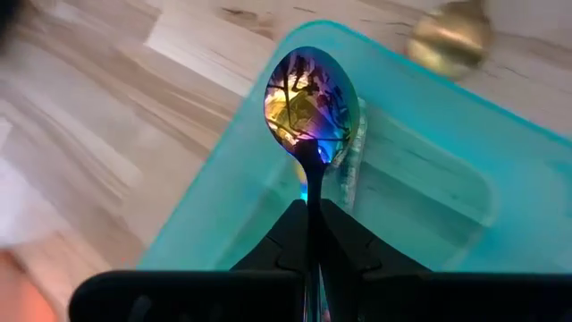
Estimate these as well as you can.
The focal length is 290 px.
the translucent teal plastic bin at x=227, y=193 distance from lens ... 8 in
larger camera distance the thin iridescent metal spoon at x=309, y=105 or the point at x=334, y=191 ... the point at x=334, y=191
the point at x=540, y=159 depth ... 5 in
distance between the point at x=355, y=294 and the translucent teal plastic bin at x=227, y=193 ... 6 in
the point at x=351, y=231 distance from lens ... 3 in
